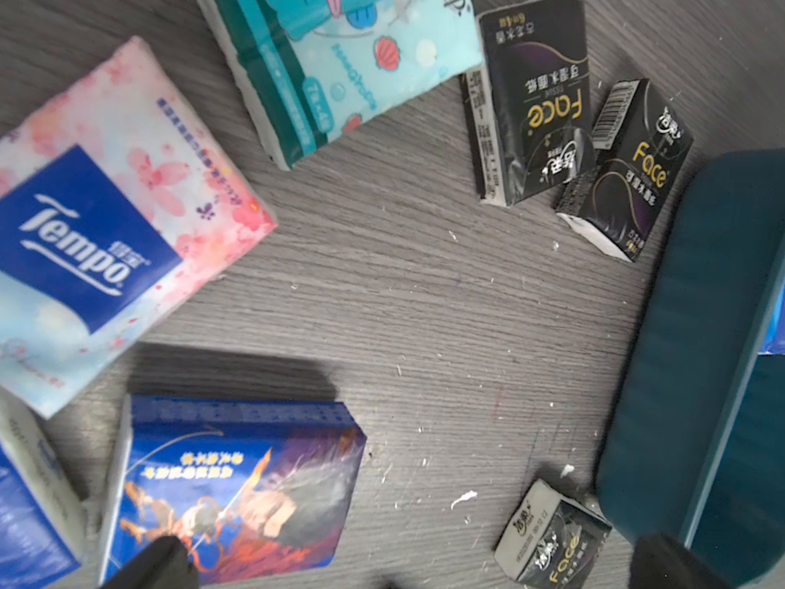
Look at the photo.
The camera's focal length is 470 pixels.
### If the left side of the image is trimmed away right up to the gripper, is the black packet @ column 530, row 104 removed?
no

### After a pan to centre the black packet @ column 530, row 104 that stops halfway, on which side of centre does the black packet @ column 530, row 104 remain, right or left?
right

